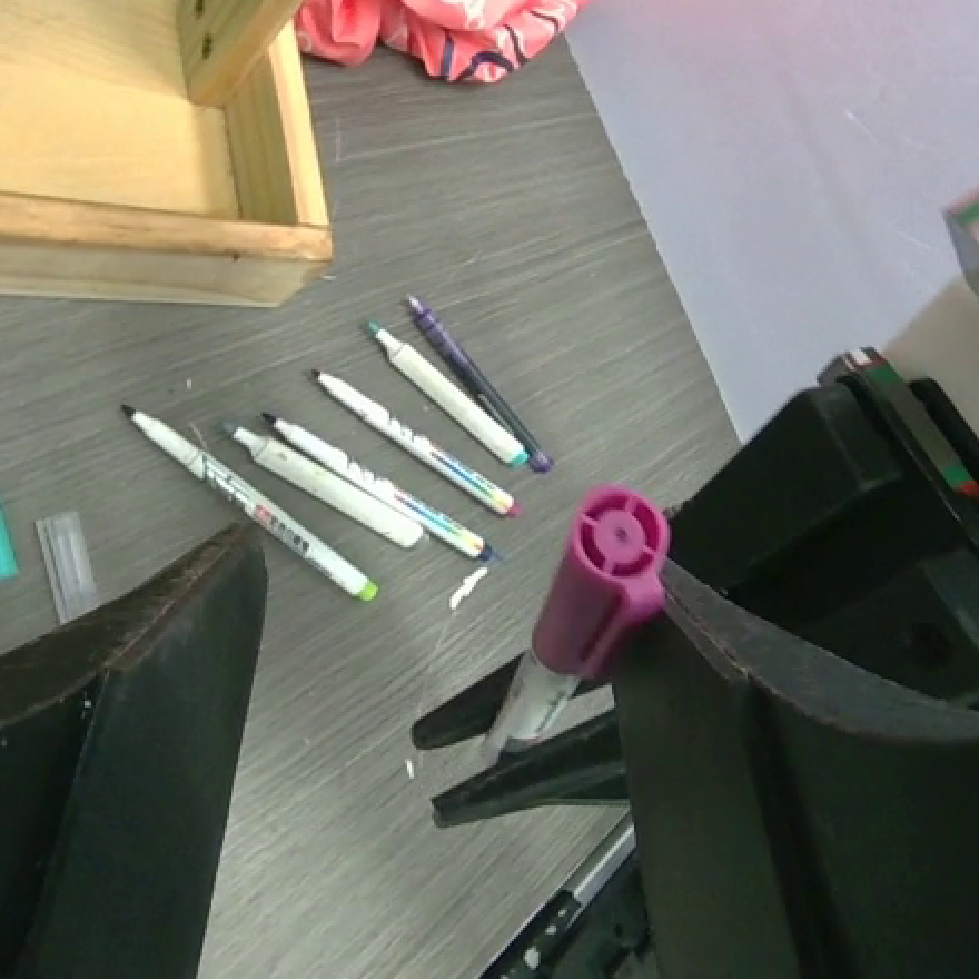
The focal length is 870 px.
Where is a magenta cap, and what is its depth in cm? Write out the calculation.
Position in the image: (608, 590)
Edges: (558, 568), (661, 606)
Size in pixels = sqrt((661 - 558)^2 + (606 - 568)^2) = 110 px
Real size: about 1.4 cm
Distance = focal length * real size / size in pixels = 870 * 1.4 / 110 = 11.1 cm
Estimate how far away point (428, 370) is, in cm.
43.6
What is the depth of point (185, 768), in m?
0.11
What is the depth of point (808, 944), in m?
0.07
